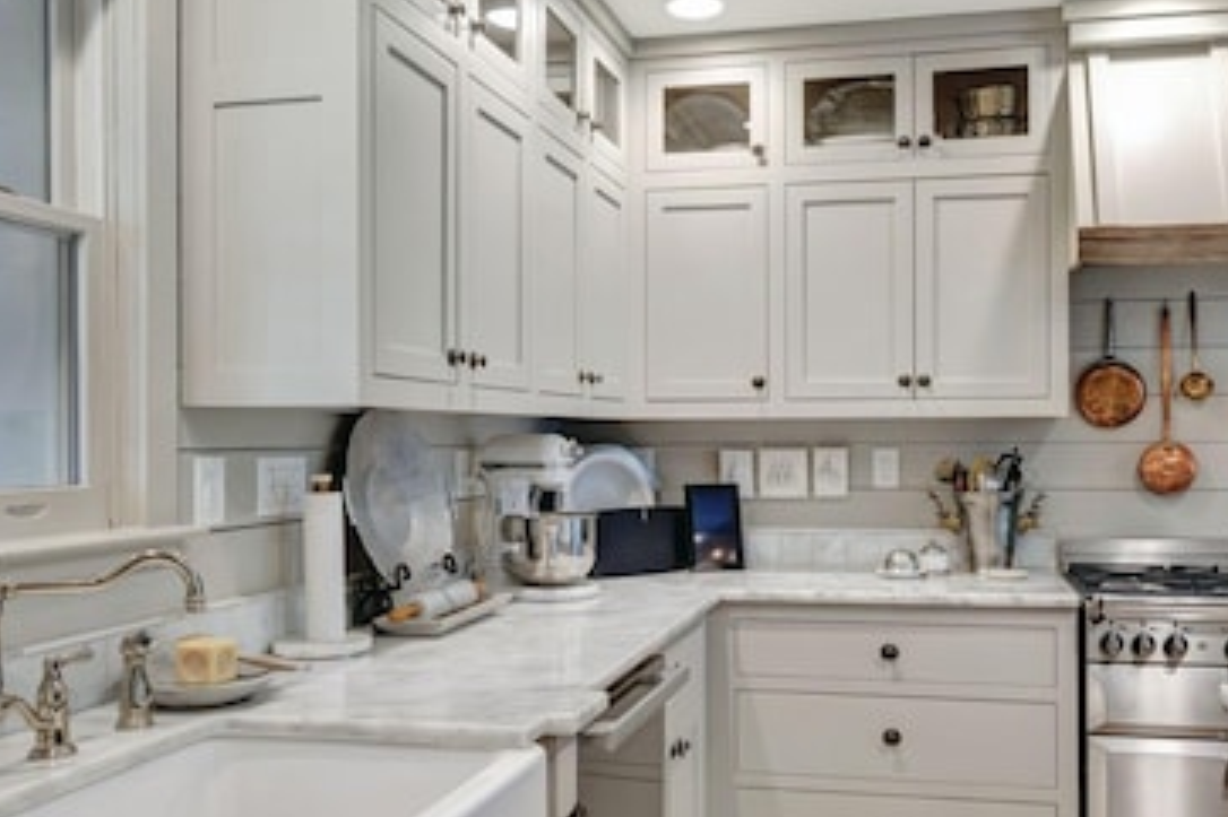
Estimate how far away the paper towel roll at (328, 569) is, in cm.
207.8
